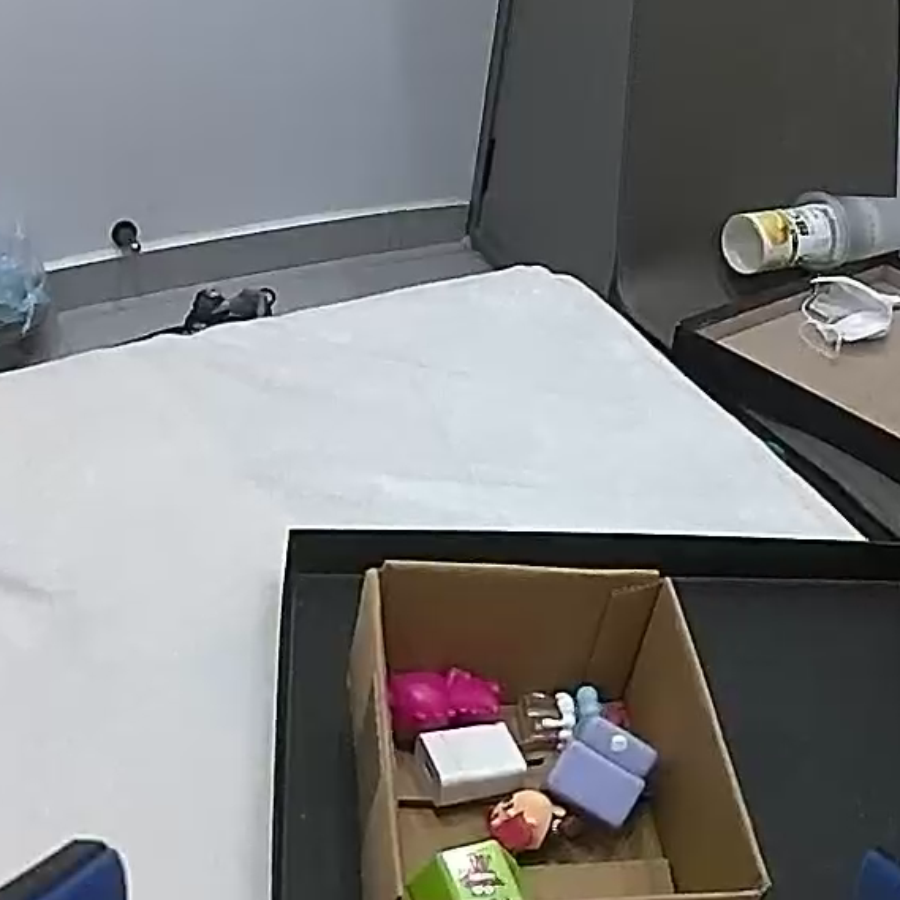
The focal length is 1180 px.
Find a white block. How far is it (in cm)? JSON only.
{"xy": [470, 764], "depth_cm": 56.9}
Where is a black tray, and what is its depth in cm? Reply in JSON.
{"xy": [842, 722], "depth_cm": 67.0}
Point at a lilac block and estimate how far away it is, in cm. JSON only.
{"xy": [600, 780], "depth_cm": 55.5}
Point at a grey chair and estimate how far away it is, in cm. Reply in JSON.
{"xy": [763, 73], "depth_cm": 110.4}
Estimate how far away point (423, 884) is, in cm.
50.1
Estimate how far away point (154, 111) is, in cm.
165.1
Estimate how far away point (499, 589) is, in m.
0.591
